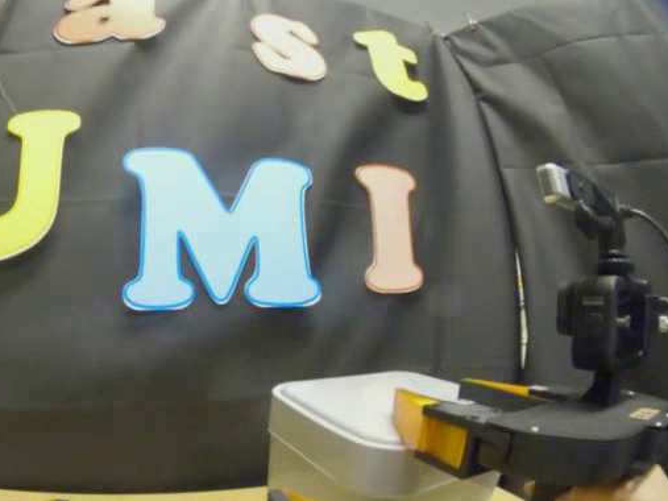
Can you tell how far pixel <500, 330> is from the camera?
1. 200 cm
2. 120 cm
3. 72 cm
4. 43 cm
Answer:
2.
Camera distance of pixel <250, 302>?
1. 157 cm
2. 39 cm
3. 78 cm
Answer:
3.
Determine whether pixel <13, 199> or pixel <0, 470> is closer to the camera.
1. pixel <0, 470>
2. pixel <13, 199>
Answer:
1.
